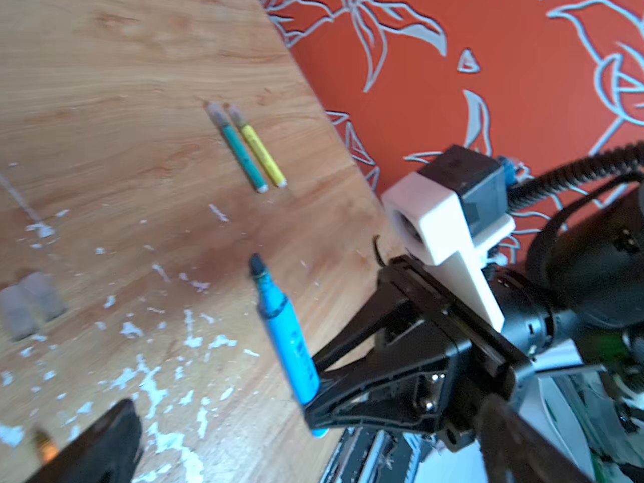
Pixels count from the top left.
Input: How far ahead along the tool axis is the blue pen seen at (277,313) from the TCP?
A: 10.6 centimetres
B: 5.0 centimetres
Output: B: 5.0 centimetres
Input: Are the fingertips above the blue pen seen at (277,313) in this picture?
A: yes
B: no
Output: B: no
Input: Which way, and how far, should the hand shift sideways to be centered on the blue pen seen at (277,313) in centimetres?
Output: left 1.0 centimetres
